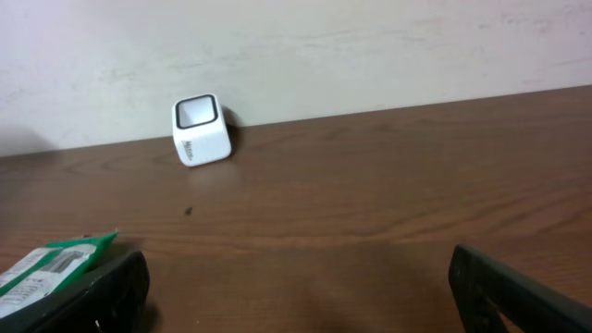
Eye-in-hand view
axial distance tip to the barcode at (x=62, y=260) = 6 inches
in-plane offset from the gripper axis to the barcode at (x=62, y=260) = Left 9 inches / down 6 inches
